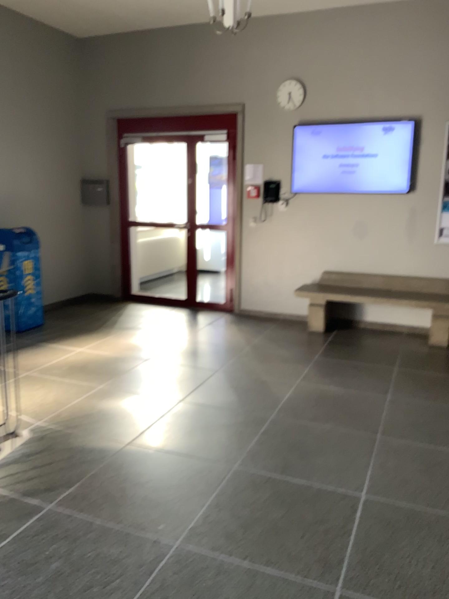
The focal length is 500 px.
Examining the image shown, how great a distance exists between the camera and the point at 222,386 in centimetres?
393

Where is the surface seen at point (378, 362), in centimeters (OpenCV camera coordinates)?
(138, 59, 455)

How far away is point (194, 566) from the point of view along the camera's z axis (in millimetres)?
2037

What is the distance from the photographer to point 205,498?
2.49m

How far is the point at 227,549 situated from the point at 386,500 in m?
0.86

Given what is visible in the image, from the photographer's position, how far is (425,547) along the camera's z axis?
2172 millimetres

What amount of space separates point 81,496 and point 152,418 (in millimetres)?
897

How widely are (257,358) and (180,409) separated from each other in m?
1.28

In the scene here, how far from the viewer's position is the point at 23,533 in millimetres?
2227

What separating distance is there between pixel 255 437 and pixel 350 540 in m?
1.00

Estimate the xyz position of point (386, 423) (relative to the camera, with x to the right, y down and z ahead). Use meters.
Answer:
(1.06, 0.83, 3.33)

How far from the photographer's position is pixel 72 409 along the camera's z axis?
3467mm

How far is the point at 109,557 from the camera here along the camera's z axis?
209 centimetres

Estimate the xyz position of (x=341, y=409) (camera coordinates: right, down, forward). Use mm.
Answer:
(815, 784, 3545)

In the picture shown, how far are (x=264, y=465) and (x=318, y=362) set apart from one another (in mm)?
1858

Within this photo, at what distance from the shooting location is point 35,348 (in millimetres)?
4660

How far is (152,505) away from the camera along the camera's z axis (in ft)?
7.99
